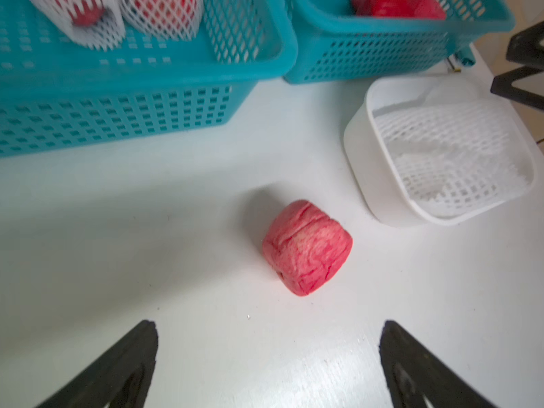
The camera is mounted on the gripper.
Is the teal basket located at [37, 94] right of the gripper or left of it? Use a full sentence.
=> The teal basket located at [37, 94] lies to the gripper's left.
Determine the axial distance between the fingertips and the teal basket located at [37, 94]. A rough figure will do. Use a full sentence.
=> Measured along the approach axis, the fingertips are short of the teal basket located at [37, 94] by 0.06 meters.
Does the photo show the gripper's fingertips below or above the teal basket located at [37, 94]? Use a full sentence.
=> In the photo, the gripper's fingertips are below the teal basket located at [37, 94].
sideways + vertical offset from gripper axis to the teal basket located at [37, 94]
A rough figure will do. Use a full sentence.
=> The alignment correction needed for the teal basket located at [37, 94] in the end effector's frame is 0.11 meters to the left and 0.08 meters up.
